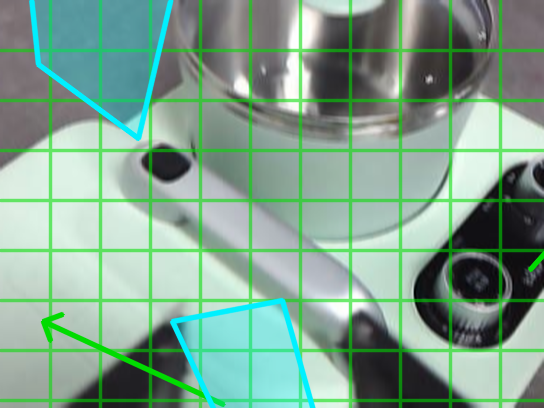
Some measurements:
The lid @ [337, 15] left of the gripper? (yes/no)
No.

